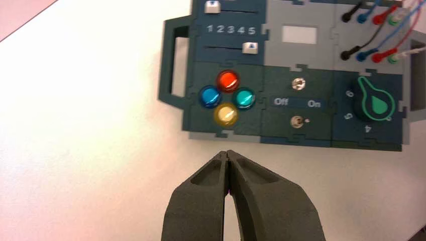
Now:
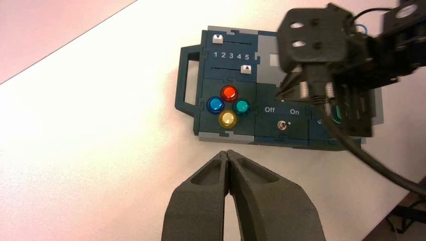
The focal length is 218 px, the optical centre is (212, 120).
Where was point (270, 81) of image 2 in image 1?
[282, 63]
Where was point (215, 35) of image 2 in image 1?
[208, 1]
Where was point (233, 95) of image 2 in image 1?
[233, 83]
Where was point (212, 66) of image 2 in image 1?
[206, 45]
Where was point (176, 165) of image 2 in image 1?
[167, 167]
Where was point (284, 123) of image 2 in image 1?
[300, 119]
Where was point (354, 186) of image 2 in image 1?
[385, 191]
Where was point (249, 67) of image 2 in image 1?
[254, 44]
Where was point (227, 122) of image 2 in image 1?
[225, 118]
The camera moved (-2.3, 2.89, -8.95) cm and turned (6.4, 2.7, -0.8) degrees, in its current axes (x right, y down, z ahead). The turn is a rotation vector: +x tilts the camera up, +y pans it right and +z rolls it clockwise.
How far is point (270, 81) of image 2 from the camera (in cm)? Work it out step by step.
Match in image 1: (282, 63)
Lens distortion: small
With the camera's turn undone = (282, 63) rotated by (-6.4, -2.7, 0.8) degrees = (270, 90)
Shift in y = 90 - 81 = 9 px, too small to triangulate
Depth: about 40.9 cm
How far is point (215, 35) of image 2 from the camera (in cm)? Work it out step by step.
Match in image 1: (208, 1)
Lens distortion: small
With the camera's turn undone = (208, 1) rotated by (-6.4, -2.7, 0.8) degrees = (200, 31)
Shift in x = 200 - 215 = -15 px
Pixels from centre = 200 - 212 = -12 px
Depth = (focal length * move right - pixels from centre * move ahead) / shift = (218 * (-2.3) - (-12) * (-8.95)) / (-15) = (-501.4 - 107.4) / (-15) = -608.8 / (-15) = 40.6 cm
